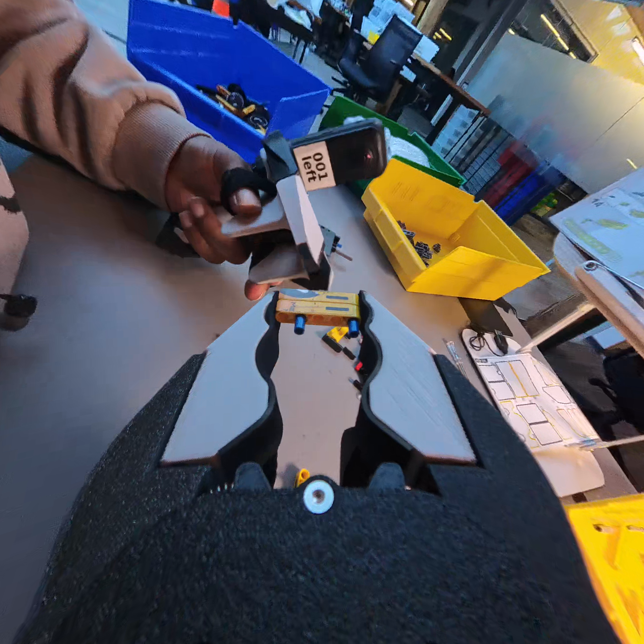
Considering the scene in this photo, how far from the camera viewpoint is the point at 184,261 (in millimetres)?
261

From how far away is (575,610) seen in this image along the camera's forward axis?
1.64 inches

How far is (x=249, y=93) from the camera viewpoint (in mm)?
575

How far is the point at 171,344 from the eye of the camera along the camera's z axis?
0.687ft

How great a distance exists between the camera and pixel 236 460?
0.211 feet

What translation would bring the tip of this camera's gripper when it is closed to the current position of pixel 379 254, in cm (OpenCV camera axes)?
(9.6, -9.9, 29.9)

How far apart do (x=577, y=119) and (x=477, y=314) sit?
4.82m

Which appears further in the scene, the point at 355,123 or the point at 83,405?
the point at 355,123

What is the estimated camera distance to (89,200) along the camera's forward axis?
25.2 centimetres

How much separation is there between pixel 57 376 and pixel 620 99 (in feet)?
17.09

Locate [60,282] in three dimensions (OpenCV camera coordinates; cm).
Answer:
(-19.2, -2.9, 19.9)

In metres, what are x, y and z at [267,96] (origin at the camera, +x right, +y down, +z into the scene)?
(-0.117, -0.481, 0.576)

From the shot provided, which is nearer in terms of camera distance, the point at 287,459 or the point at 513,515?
the point at 513,515

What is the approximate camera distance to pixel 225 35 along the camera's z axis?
0.50m

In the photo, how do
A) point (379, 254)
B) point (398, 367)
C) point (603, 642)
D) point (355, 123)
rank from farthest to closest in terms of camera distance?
point (379, 254) → point (355, 123) → point (398, 367) → point (603, 642)

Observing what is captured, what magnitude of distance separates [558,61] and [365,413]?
5.96 metres

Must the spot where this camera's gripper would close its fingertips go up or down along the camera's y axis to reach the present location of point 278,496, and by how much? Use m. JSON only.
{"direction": "down", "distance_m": 0.048}

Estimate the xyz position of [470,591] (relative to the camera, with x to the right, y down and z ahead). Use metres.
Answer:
(0.022, 0.041, 0.041)

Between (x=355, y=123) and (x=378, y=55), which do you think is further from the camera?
(x=378, y=55)

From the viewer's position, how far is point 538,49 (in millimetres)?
3893

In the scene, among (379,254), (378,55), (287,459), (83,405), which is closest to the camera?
(83,405)

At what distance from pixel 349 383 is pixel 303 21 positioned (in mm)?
2691

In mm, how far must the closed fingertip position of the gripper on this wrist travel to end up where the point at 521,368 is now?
395

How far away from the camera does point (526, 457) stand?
0.06 metres

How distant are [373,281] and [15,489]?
372 mm

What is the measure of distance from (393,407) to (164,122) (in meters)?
0.28

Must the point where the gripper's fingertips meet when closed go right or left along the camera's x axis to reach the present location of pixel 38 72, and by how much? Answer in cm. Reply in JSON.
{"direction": "left", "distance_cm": 21.7}
